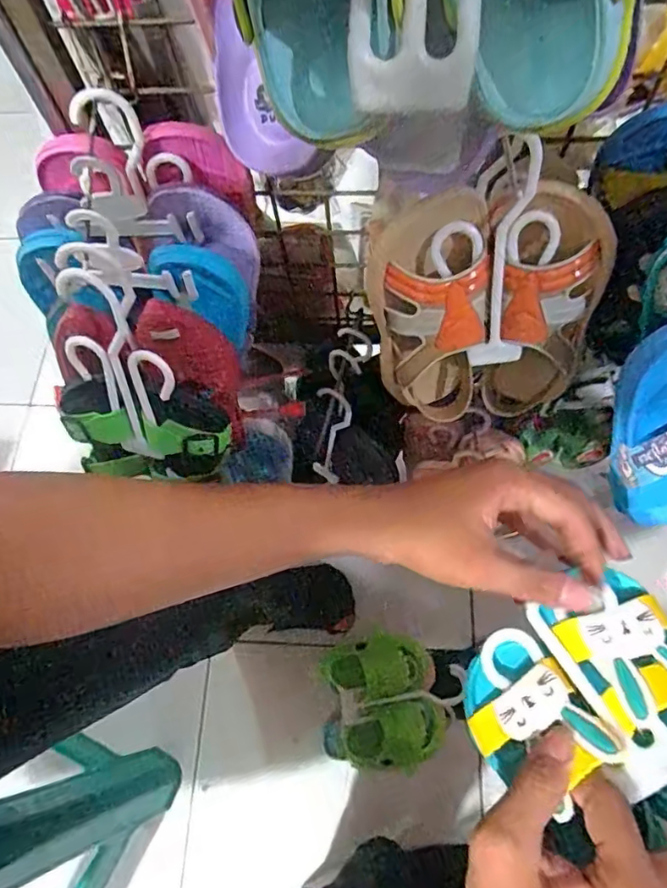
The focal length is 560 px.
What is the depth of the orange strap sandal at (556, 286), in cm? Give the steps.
Endpoints: (559, 181), (511, 417)
True size ~ 18.3 cm
Size in the image = sqrt((559 - 511)**2 + (417 - 181)**2) = 241 px
Distance from the camera = focal length * true size / size in the image = 560 * 18.3 / 241 = 42.5 cm
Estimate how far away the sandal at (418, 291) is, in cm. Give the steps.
Endpoints: (441, 192), (441, 422)
True size ~ 17.9 cm
Size in the image = 422 - 192 = 230 px
Distance from the camera = focal length * true size / size in the image = 560 * 17.9 / 230 = 43.6 cm
